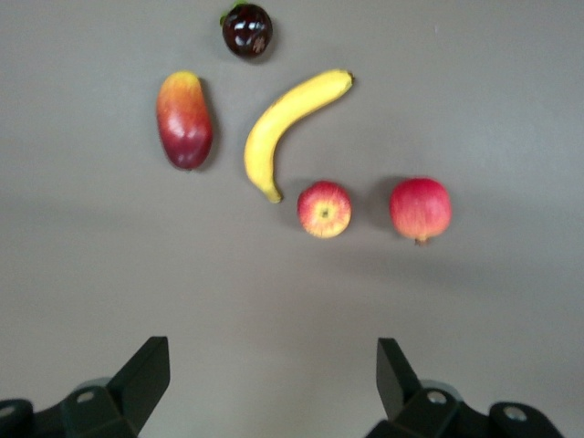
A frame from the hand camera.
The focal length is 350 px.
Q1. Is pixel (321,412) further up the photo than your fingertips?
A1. no

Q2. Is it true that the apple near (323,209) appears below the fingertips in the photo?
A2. no

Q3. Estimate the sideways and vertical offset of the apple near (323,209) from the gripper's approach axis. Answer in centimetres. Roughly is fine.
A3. right 4, then up 5

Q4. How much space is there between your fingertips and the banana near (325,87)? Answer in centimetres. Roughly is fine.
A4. 35

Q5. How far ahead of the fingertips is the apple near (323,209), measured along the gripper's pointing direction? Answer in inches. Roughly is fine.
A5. 11

